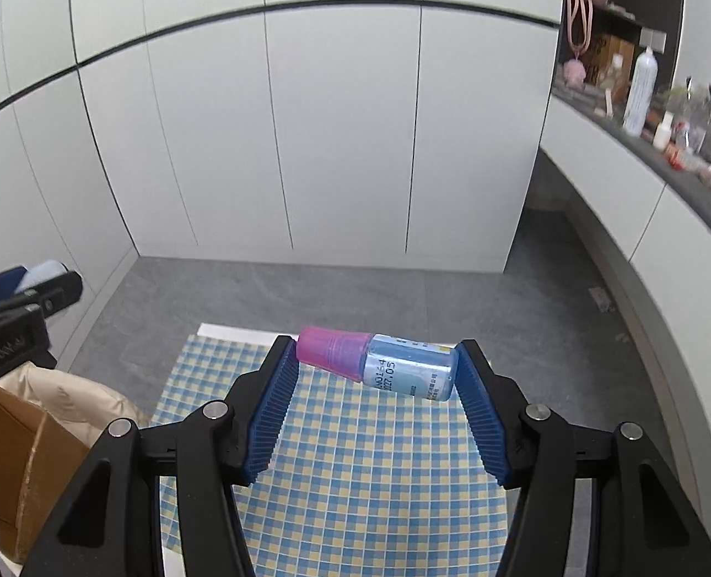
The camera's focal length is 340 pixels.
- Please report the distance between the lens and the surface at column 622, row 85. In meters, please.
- 0.559 meters
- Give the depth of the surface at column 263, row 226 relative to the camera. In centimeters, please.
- 134.4 centimeters
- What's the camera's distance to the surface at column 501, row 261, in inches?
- 53.6 inches
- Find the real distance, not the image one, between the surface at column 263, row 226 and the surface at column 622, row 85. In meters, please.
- 1.359 meters
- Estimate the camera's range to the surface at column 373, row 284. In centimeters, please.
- 138.2 centimeters
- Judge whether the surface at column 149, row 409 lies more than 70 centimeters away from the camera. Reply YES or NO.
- YES
